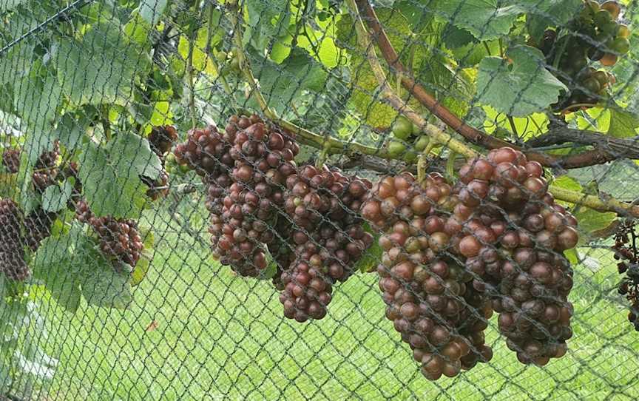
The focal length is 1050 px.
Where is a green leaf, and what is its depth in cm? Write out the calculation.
Pixel: (99, 66)
Edges: (58, 75), (145, 56)
Apparent size = sqrt((145 - 58)^2 + (75 - 56)^2) = 89 px
True size: about 11.0 cm
Distance = focal length * true size / apparent size = 1050 * 11.0 / 89 = 129.8 cm
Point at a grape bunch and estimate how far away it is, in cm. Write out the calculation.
Pixel: (518, 251)
Edges: (491, 152), (547, 362)
Apparent size = sqrt((547 - 491)^2 + (362 - 152)^2) = 217 px
True size: about 16.8 cm
Distance = focal length * true size / apparent size = 1050 * 16.8 / 217 = 81.3 cm
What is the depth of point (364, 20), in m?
0.968
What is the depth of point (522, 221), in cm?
81.1
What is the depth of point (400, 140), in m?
0.939
